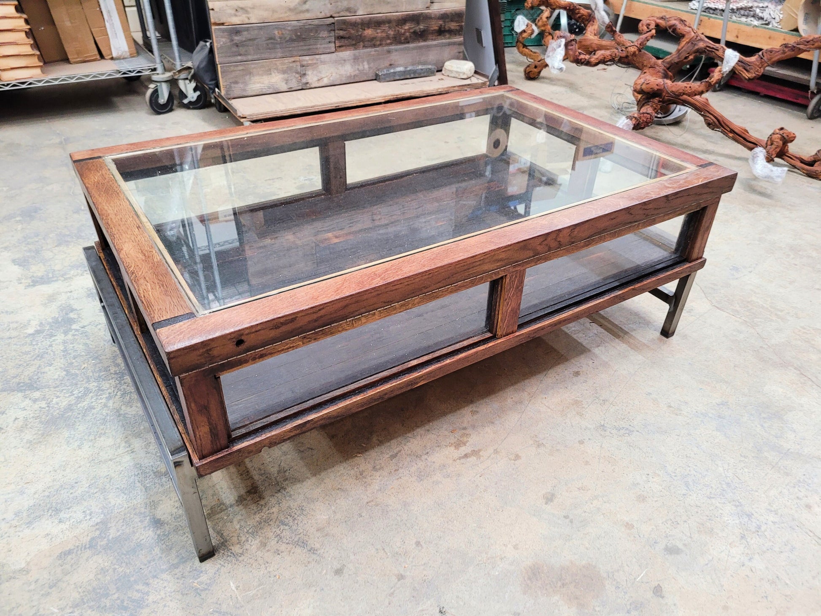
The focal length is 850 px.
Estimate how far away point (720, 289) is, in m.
2.160
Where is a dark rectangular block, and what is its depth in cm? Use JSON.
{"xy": [405, 72], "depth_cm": 323.4}
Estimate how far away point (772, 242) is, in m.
2.390
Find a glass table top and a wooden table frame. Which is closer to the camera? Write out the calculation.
Glass table top: pixel (364, 191), depth ≈ 175.0 cm
Wooden table frame: pixel (382, 283), depth ≈ 134.3 cm
Comparison: 134.3 < 175.0
Closer to the camera: wooden table frame
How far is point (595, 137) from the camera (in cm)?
188.6
